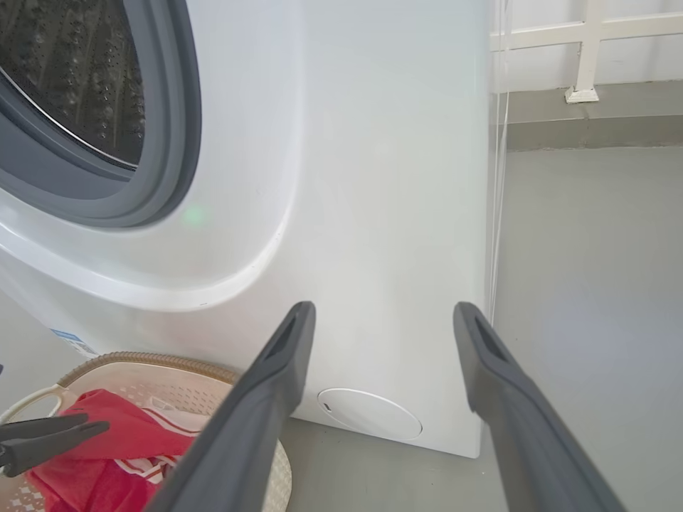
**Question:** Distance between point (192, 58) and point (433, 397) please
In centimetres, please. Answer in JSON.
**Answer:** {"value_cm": 25.9}

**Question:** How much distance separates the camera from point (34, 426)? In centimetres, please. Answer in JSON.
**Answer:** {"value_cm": 32.3}

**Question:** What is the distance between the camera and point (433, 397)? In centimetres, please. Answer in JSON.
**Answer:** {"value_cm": 25.4}

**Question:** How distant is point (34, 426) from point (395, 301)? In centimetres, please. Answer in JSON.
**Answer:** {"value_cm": 35.7}

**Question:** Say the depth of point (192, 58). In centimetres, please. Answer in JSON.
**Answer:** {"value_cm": 16.9}

